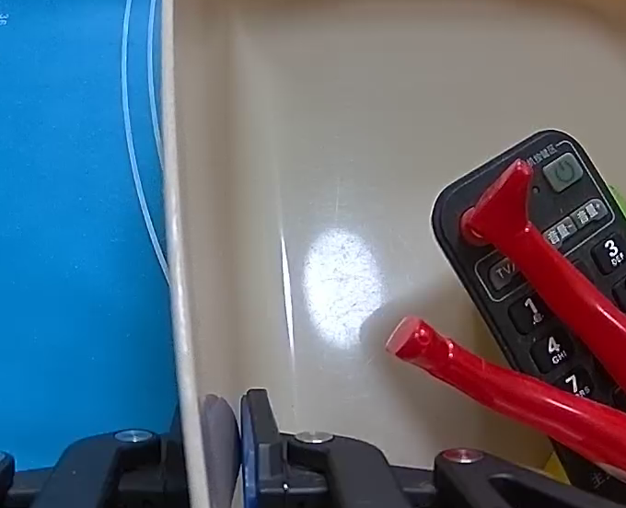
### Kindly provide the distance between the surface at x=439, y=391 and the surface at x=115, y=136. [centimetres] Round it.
Just about 14 cm.

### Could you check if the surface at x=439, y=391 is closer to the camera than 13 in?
yes

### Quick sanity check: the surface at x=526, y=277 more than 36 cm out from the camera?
no

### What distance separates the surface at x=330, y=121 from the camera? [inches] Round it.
It's 9 in away.

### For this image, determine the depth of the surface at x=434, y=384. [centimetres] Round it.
20 cm or so.

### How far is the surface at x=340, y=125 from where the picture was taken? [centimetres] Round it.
Somewhere near 23 cm.

